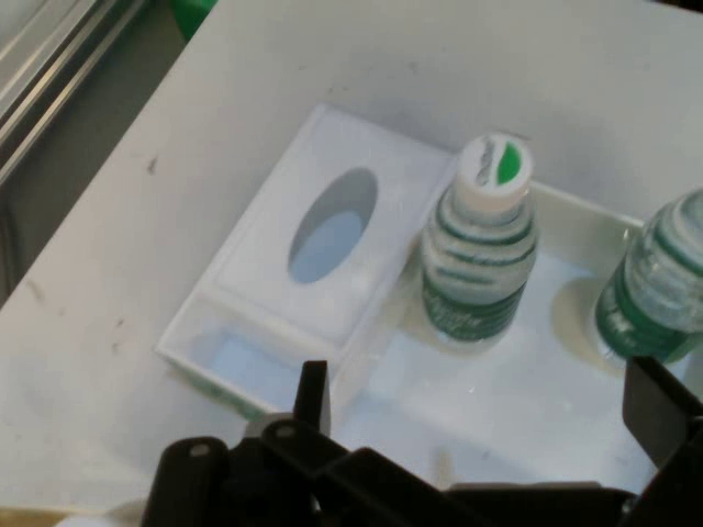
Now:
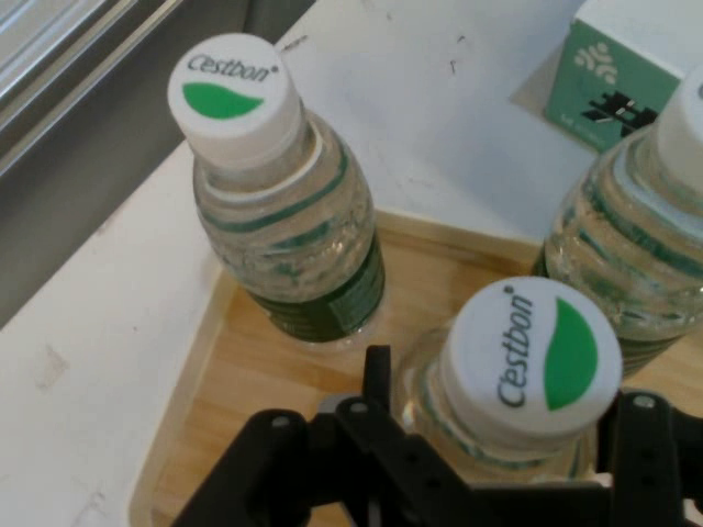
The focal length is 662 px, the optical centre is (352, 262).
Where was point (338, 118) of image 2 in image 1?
[28, 413]
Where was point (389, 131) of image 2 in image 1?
[71, 417]
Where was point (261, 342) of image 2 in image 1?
out of view
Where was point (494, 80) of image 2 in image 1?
[156, 353]
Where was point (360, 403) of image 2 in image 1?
on the gripper
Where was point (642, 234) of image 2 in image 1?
out of view
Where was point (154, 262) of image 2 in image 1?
out of view
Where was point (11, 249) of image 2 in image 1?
out of view
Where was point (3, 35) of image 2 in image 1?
out of view
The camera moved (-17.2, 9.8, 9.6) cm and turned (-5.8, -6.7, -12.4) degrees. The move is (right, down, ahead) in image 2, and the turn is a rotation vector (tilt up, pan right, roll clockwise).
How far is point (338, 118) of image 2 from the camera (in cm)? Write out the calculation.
Match in image 1: (28, 413)
Lens distortion: small
Without the rotation = (28, 413) rotated by (5.8, 6.7, 12.4) degrees = (106, 279)
Disparity in x = 106 - 338 = -232 px
Pixels from centre = 106 - 352 = -246 px
Depth = (focal length · move right - pixels from centre · move ahead) / disparity = (662 · (-17.2) - (-246) · 9.6) / (-232) = (-11386.4 - (-2361.6)) / (-232) = -9024.8 / (-232) = 38.9 cm
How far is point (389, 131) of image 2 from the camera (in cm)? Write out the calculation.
Match in image 1: (71, 417)
Lens distortion: small
Without the rotation = (71, 417) rotated by (5.8, 6.7, 12.4) degrees = (143, 291)
Disparity in x = 143 - 389 = -246 px
Pixels from centre = 143 - 352 = -209 px
Depth = (focal length · move right - pixels from centre · move ahead) / disparity = (662 · (-17.2) - (-209) · 9.6) / (-246) = (-11386.4 - (-2006.4)) / (-246) = -9380 / (-246) = 38.1 cm
